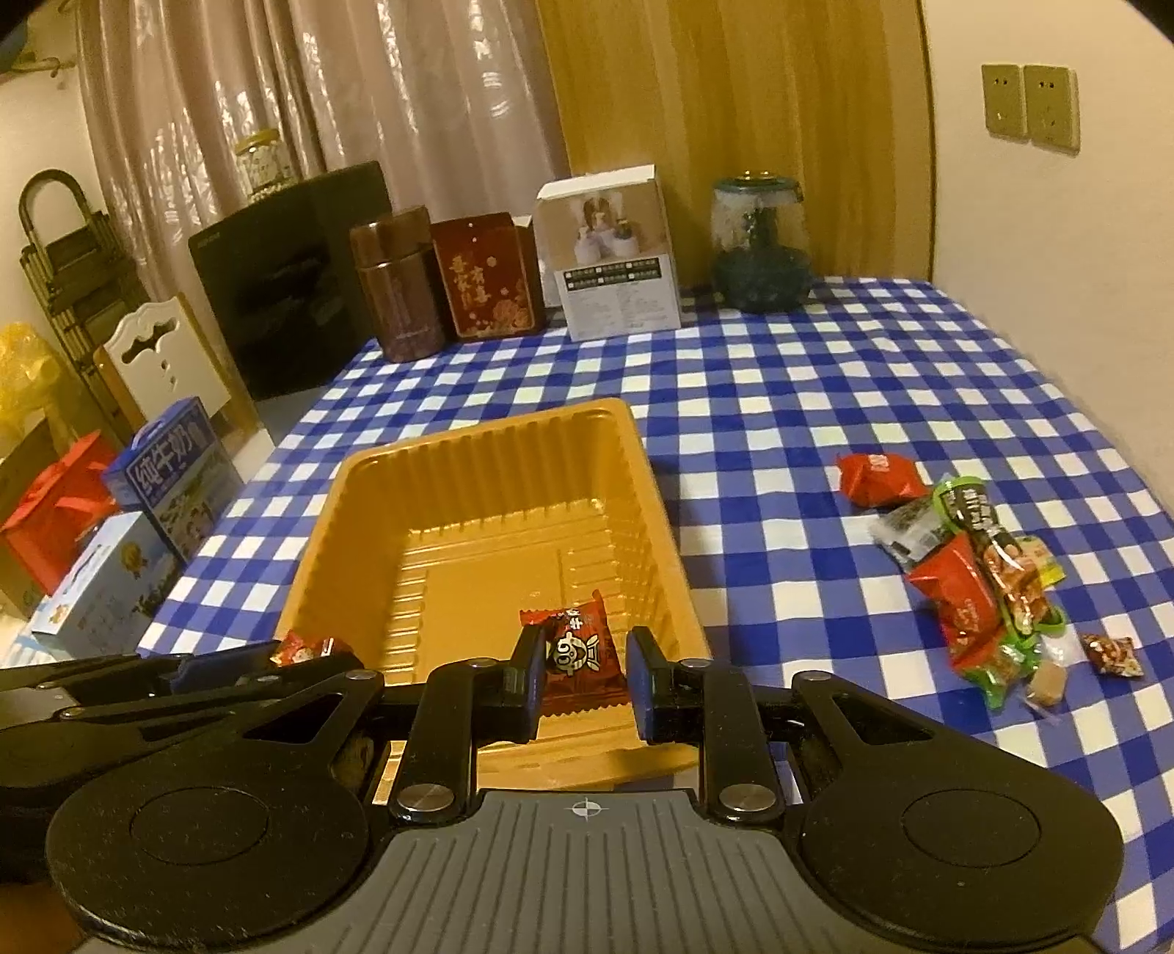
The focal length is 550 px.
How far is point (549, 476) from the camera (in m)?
0.396
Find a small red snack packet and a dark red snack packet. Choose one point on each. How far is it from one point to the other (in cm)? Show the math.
Small red snack packet: at (870, 478), depth: about 33.0 cm
Dark red snack packet: at (585, 677), depth: about 13.2 cm
Gap across the image: about 20.0 cm
Depth gap = 33.0 - 13.2 = 19.8 cm
Straight-line distance = sqrt(gap across the image^2 + depth gap^2) = sqrt(20.0^2 + 19.8^2) = 28.1 cm
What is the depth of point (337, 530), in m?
0.333
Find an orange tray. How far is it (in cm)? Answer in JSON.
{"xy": [442, 534], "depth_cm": 40.1}
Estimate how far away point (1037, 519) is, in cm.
29.2
